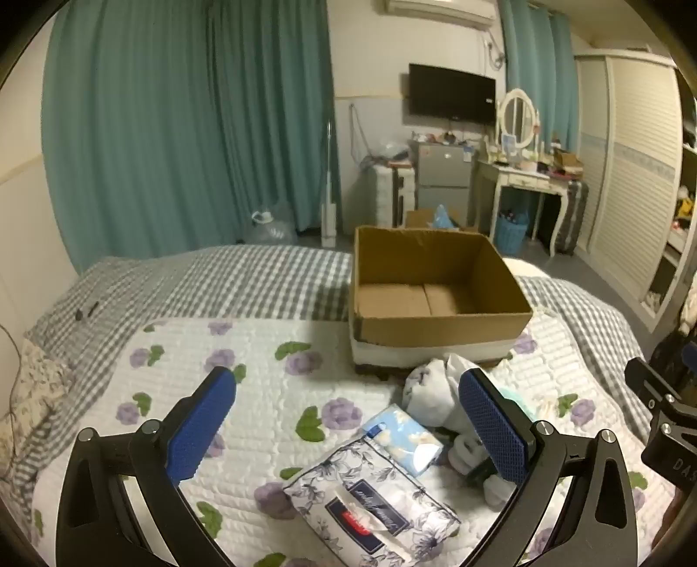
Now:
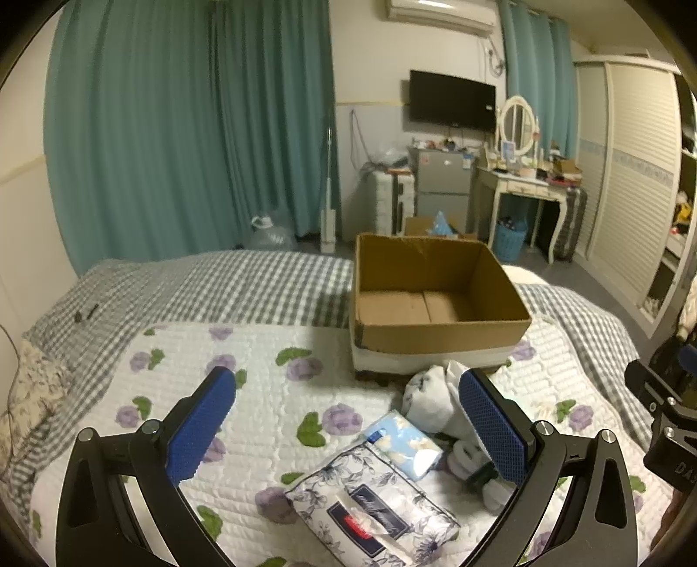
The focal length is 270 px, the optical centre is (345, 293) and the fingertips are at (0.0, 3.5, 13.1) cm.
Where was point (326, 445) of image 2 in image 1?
[325, 439]
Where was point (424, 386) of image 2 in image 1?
[424, 380]
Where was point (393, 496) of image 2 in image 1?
[392, 491]
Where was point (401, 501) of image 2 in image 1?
[401, 496]
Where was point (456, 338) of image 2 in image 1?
[457, 330]
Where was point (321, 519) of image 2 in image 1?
[319, 515]
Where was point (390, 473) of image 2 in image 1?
[389, 468]
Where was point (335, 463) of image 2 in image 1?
[333, 458]
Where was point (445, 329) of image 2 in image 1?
[446, 321]
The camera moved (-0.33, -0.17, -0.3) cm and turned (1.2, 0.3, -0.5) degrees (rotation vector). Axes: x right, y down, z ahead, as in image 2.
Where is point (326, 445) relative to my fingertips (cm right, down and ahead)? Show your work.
In image 1: (325, 439)
Lens distortion: too large to triangulate
Estimated depth ≈ 24.7 cm
Right of the camera ≈ -2.0 cm
Down from the camera ≈ 15.7 cm
Offset = (right, down, depth) - fingertips = (-2.0, 15.7, 24.7) - (0.0, 3.5, 13.1) = (-2.0, 12.2, 11.6) cm
Between the fingers? no
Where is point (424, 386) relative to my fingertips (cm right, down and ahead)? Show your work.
In image 1: (424, 380)
Lens distortion: small
Corrected for the turn = (424, 380) rotated by (-1.2, -0.3, 0.5) degrees = (422, 387)
Parallax in x = 422 - 424 = -2 px, too small to triangulate
Estimated depth ≈ 26.4 cm
Right of the camera ≈ 8.3 cm
Down from the camera ≈ 9.9 cm
Offset = (right, down, depth) - fingertips = (8.3, 9.9, 26.4) - (0.0, 3.5, 13.1) = (8.3, 6.4, 13.3) cm
Between the fingers? no
